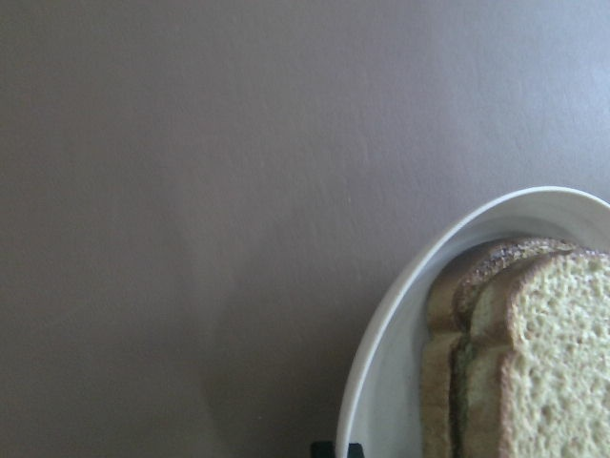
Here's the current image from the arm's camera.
How far off is the spot at <274, 362> from the spot at <300, 107>? [cm] Leave out the unit.
10
Any idea how far the spot at <194, 214> is from the spot at <91, 435>? [cm] Leave out the unit.
8
Report the depth value at the spot at <383, 414>. [cm] Leave out the unit.
16
What depth does the camera see the spot at <8, 338> at? [cm] Leave out the unit.
14
So which is further, the spot at <486, 360> or the spot at <300, 107>?
spot at <300, 107>
What's the depth of the spot at <91, 435> in this frame? [cm] Leave out the unit.
15
